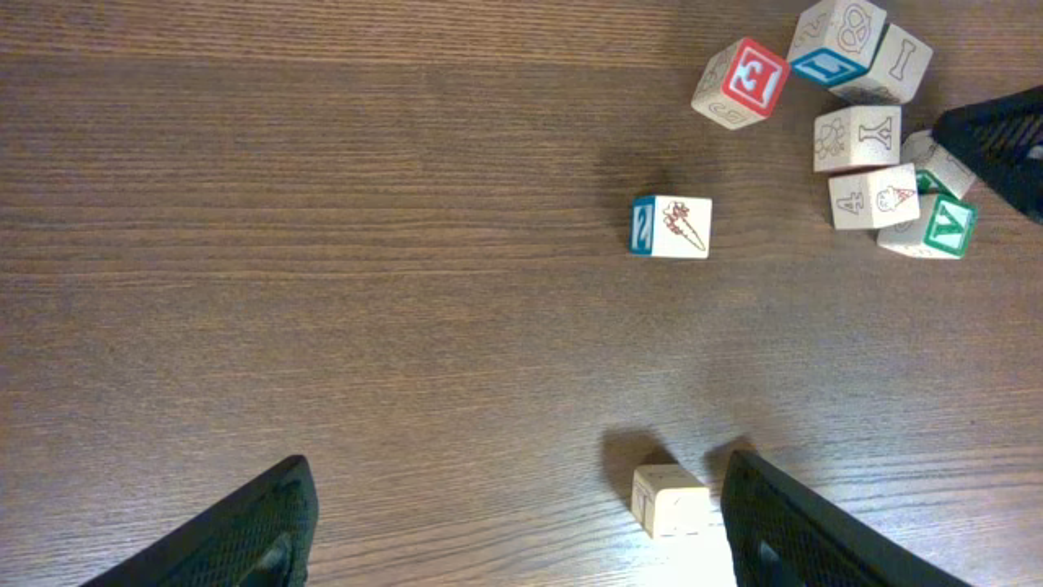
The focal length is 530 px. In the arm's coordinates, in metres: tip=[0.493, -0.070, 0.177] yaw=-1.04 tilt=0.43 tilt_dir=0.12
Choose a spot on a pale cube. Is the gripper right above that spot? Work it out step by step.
Pale cube: at (871, 196)
Spot straight below the gripper: (457, 334)
Offset right in the picture ≈ 0.218 m
Offset up in the picture ≈ 0.076 m
Picture right, in the arm's axes = (cos(yaw), sin(yaw)) = (cos(-1.04), sin(-1.04)) = (0.506, -0.862)
Picture up, in the arm's axes = (-sin(yaw), cos(yaw)) = (0.862, 0.506)
Move = offset right * picture right + offset up * picture up = 0.218 * (0.506, -0.862) + 0.076 * (0.862, 0.506) = (0.176, -0.149) m
Target = tip + move = (0.493, -0.070) + (0.176, -0.149) = (0.669, -0.219) m
Length of the move = sqrt(0.176^2 + (-0.149)^2) = 0.231 m
Lined up (within 0.02 m)? 0.231 >= 0.02, so no
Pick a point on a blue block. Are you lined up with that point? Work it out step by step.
Blue block: at (827, 67)
Spot straight below the gripper: (457, 334)
Offset right in the picture ≈ 0.194 m
Offset up in the picture ≈ 0.146 m
Picture right, in the arm's axes = (cos(yaw), sin(yaw)) = (cos(-1.04), sin(-1.04)) = (0.506, -0.862)
Picture up, in the arm's axes = (-sin(yaw), cos(yaw)) = (0.862, 0.506)
Move = offset right * picture right + offset up * picture up = 0.194 * (0.506, -0.862) + 0.146 * (0.862, 0.506) = (0.224, -0.093) m
Target = tip + move = (0.493, -0.070) + (0.224, -0.093) = (0.717, -0.163) m
Length of the move = sqrt(0.224^2 + (-0.093)^2) = 0.243 m
Lined up (within 0.02 m)? 0.243 >= 0.02, so no
